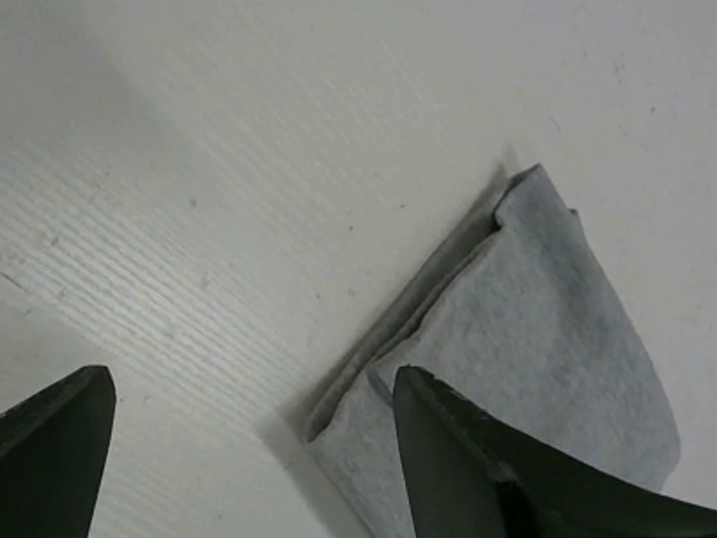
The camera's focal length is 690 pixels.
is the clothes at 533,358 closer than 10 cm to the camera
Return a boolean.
false
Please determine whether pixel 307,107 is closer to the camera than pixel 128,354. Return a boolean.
false
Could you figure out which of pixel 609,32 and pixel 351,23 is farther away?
pixel 609,32
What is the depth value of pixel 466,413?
about 11.3 cm
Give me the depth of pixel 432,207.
about 29.4 cm
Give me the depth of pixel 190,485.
about 21.8 cm
